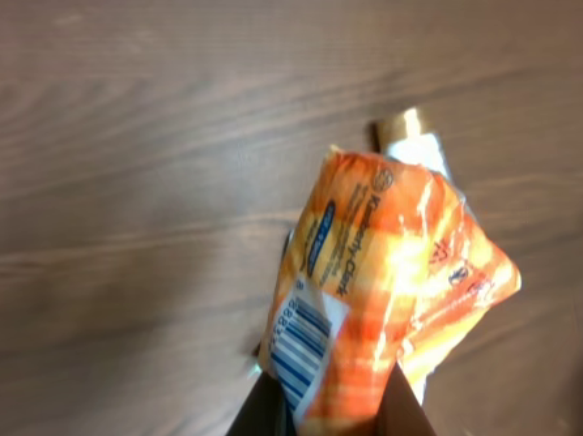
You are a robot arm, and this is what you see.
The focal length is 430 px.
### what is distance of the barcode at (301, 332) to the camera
2.8 in

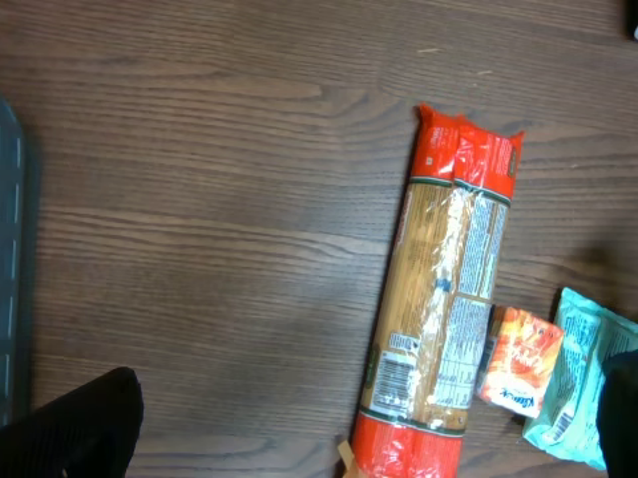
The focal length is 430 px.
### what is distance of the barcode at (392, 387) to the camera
12.4 in

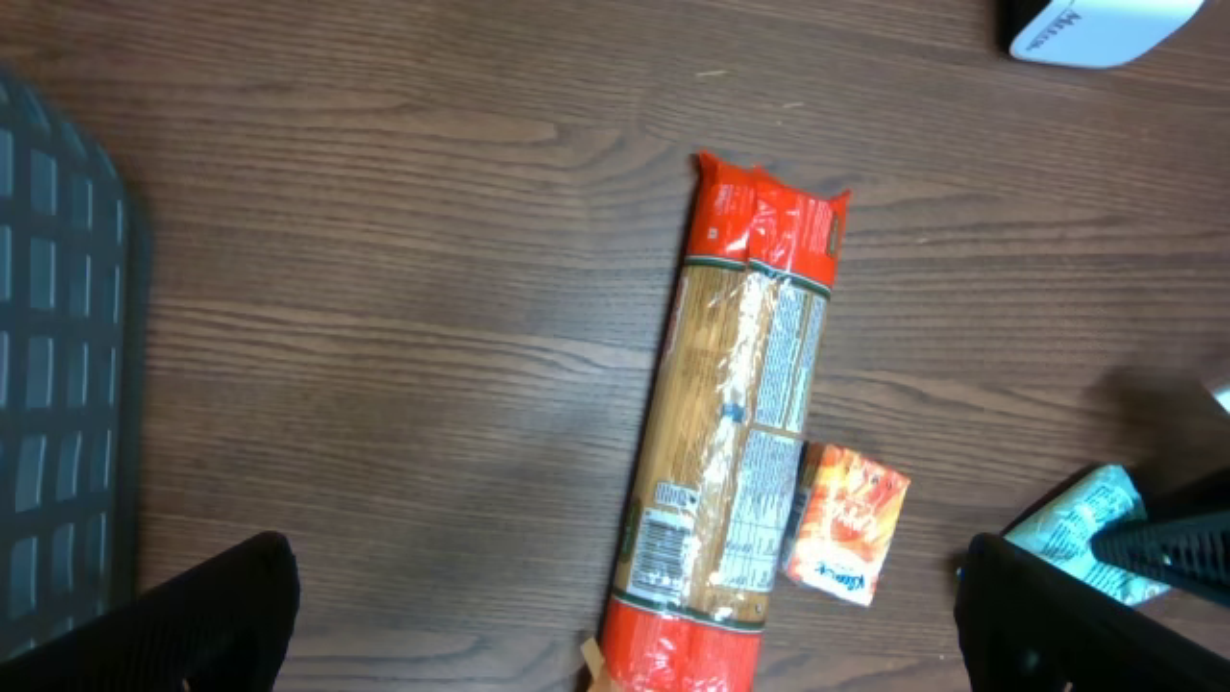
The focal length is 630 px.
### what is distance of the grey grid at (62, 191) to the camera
9.6 in

